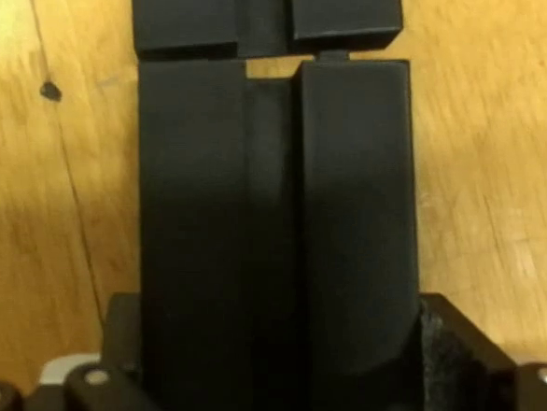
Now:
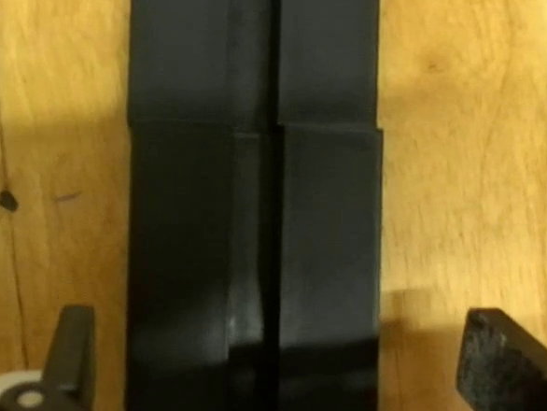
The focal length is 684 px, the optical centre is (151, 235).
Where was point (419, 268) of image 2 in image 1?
[500, 105]
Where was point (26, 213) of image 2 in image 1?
[71, 101]
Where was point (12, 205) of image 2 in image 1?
[56, 95]
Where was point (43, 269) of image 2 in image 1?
[94, 156]
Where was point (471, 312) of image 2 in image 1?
moved
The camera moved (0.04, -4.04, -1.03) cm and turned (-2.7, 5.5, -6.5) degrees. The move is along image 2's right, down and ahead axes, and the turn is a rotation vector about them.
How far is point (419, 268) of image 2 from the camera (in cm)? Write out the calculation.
Same point in image 1: (500, 105)
Lens distortion: small
Corrected for the turn = (500, 105) rotated by (2.7, -5.5, 6.5) degrees = (437, 113)
Disparity in y = 113 - 268 = -155 px
Pixels from centre = 113 - 235 = -122 px
Depth = (focal length * move down - pixels from centre * move ahead) / disparity = (684 * (-4.04) - (-122) * (-1.03)) / (-155) = (-2763.36 - 125.66) / (-155) = -2889.02 / (-155) = 18.6 cm
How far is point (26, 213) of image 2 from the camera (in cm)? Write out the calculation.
Same point in image 1: (71, 101)
Lens distortion: small
Corrected for the turn = (71, 101) rotated by (2.7, -5.5, 6.5) degrees = (20, 53)
Disparity in y = 53 - 213 = -160 px
Pixels from centre = 53 - 235 = -182 px
Depth = (focal length * move down - pixels from centre * move ahead) / disparity = (684 * (-4.04) - (-182) * (-1.03)) / (-160) = (-2763.36 - 187.46) / (-160) = -2950.82 / (-160) = 18.4 cm
